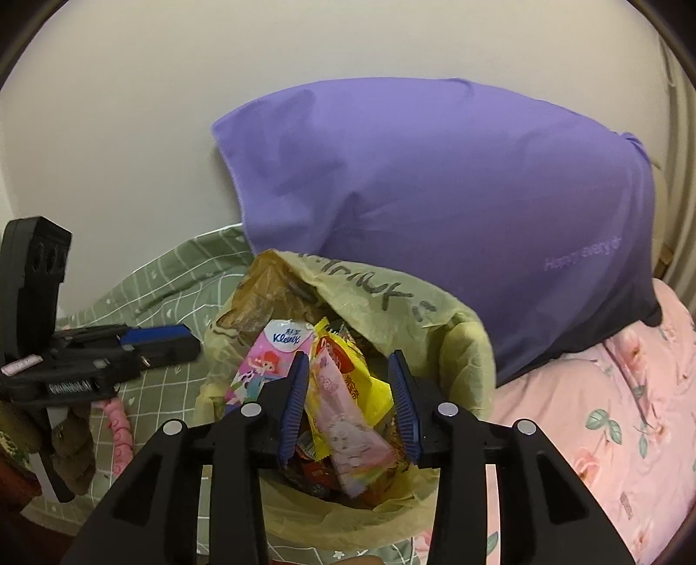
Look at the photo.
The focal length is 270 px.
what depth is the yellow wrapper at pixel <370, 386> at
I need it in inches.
around 6.5 inches
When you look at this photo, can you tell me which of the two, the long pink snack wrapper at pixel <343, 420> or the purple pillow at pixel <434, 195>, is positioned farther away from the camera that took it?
the purple pillow
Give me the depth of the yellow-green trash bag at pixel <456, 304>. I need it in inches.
around 6.9 inches
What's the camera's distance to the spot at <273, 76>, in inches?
around 10.6 inches
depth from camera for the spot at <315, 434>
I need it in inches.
around 6.5 inches
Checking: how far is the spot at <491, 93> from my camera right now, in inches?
around 10.9 inches
